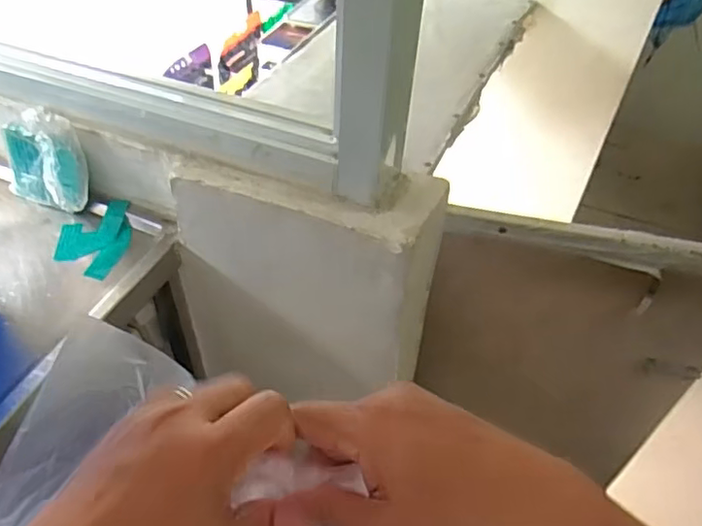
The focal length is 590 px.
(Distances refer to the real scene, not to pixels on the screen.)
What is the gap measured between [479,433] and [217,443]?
0.378ft

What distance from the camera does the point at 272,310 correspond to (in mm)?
782

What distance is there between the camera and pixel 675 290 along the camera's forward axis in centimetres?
77.6

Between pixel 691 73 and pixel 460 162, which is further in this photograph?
pixel 691 73

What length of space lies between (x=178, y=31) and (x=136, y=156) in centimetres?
176.1

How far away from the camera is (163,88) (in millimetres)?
695

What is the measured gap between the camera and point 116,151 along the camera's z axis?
719mm

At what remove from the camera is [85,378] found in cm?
35.8

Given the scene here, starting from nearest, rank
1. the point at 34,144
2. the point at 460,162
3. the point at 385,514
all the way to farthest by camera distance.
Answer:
the point at 385,514 → the point at 34,144 → the point at 460,162

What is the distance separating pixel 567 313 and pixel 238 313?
0.454 metres

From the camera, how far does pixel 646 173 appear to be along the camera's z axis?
227.6 cm

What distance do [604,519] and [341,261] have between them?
41.9cm

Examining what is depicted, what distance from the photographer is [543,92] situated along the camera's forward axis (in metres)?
1.327

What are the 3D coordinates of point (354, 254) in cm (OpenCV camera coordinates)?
(0.3, -0.9, 63.4)

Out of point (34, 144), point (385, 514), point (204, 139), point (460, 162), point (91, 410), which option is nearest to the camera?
point (385, 514)

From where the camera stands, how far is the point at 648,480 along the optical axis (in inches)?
58.78

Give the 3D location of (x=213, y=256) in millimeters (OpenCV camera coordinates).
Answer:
(-173, -8, 726)

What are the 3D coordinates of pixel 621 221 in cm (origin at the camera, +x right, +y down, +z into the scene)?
(98.6, -15.1, 231.6)

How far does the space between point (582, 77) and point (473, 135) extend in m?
0.251

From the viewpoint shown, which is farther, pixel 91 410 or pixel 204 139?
pixel 204 139

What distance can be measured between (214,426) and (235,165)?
0.455 metres

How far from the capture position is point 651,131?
2.225 metres

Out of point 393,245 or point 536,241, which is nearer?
point 393,245
